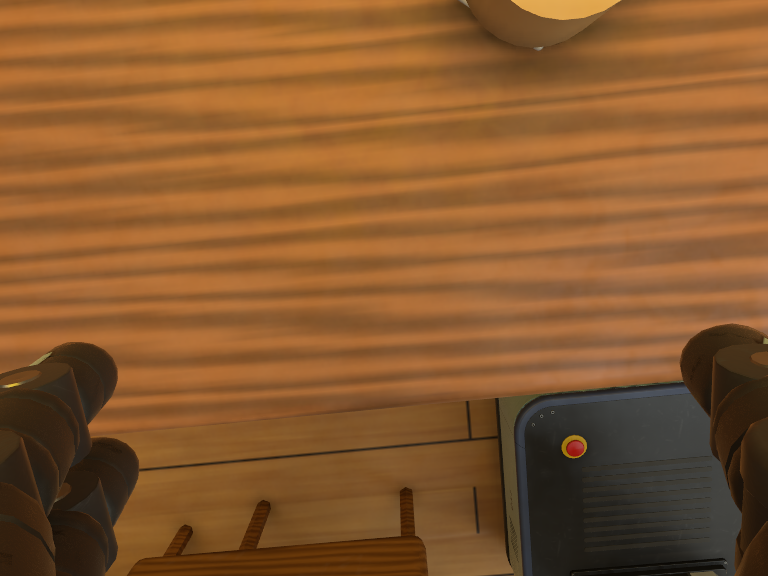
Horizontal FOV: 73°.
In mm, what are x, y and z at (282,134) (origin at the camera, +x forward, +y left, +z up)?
(348, 68, 103)

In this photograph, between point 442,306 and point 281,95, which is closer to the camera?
point 281,95

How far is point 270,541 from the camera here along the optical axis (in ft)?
4.372

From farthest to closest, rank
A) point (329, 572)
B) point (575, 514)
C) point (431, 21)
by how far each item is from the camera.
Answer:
point (575, 514) > point (329, 572) > point (431, 21)

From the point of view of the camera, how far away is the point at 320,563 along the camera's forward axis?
724mm

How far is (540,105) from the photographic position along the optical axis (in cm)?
34.2

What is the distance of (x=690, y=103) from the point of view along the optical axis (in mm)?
340

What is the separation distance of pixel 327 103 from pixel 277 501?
1.191 m

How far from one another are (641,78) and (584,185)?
0.075 m

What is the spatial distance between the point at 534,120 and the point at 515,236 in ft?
0.254

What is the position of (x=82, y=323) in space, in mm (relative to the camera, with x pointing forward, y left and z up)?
(378, 219, -26)

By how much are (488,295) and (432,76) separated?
0.152 metres

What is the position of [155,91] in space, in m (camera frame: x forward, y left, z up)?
(0.344, 0.151, 0.130)

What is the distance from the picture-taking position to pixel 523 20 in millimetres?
284

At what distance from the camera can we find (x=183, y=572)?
73.7cm

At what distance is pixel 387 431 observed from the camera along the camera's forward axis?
1.263 meters

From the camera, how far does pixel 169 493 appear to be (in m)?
1.308

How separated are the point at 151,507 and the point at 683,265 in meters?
1.370

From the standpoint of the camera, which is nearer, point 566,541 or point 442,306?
point 442,306

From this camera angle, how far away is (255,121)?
34.7 cm

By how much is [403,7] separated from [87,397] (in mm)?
300

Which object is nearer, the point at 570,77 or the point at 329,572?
the point at 570,77

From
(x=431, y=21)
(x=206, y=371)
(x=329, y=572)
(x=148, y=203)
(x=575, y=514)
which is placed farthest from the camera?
(x=575, y=514)
